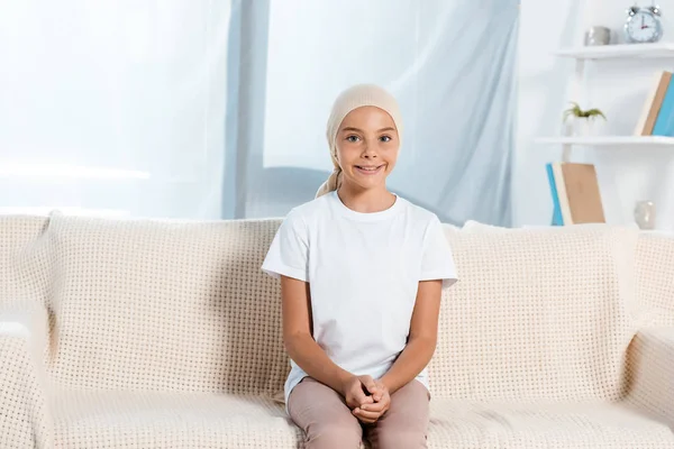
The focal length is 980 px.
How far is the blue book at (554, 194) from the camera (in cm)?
340.8
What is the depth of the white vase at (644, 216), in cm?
341.0
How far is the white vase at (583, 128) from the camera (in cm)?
349.0
